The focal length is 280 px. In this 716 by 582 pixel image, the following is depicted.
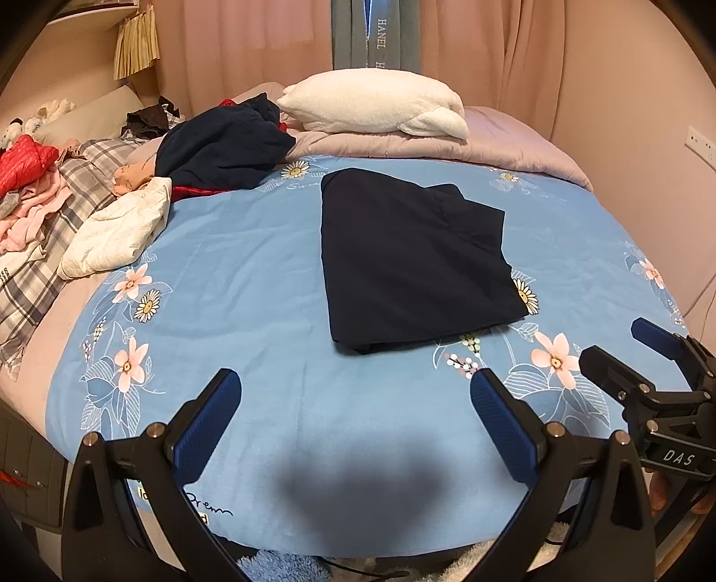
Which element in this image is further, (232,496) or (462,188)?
(462,188)

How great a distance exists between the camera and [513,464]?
0.067 meters

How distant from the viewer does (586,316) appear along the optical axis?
0.327 meters

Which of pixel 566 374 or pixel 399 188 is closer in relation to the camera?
pixel 566 374

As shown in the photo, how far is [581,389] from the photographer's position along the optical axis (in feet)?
0.823

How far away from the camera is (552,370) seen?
0.277m

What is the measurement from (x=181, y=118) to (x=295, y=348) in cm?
145.4

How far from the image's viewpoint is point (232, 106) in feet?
1.717

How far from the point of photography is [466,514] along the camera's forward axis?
0.182 metres

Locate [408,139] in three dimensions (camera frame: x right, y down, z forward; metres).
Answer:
(0.136, -0.426, 0.670)

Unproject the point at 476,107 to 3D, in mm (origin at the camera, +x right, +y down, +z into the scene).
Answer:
(545, -871, 984)

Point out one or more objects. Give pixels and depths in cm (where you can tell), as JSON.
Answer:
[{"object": "white padded jacket", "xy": [121, 228]}, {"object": "white pillow", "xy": [376, 109], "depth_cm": 61.0}, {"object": "blue floral bedsheet", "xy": [250, 277], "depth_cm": 39.6}, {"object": "folded dark navy garment", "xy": [411, 259], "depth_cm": 32.9}, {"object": "crumpled navy garment", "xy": [223, 150], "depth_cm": 54.2}, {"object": "pink quilt", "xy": [505, 147], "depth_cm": 67.4}]

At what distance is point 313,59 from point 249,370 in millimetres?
1365

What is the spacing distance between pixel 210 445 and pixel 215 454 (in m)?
0.206

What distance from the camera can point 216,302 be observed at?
0.363m

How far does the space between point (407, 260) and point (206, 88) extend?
144.3 centimetres

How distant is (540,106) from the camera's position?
40.48 inches

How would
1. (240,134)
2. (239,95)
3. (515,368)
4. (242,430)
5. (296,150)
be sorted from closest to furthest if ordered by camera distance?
(242,430) → (515,368) → (240,134) → (296,150) → (239,95)
